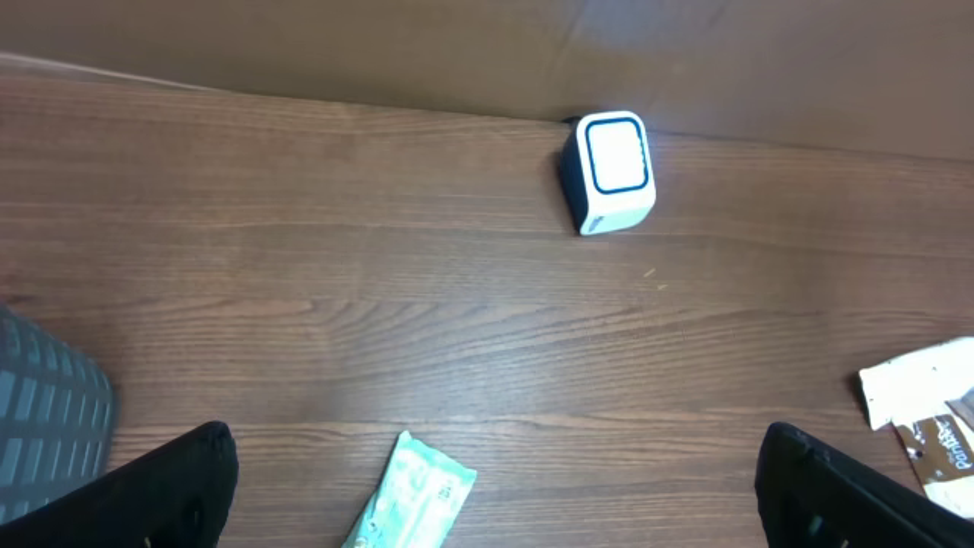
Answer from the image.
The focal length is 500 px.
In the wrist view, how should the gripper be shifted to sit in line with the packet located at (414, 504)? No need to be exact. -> 7 cm left and 32 cm down
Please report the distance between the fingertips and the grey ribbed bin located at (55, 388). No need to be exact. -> About 39 cm
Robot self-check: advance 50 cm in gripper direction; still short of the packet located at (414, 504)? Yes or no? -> No
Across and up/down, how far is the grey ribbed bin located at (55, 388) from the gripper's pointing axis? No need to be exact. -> 30 cm left and 15 cm down
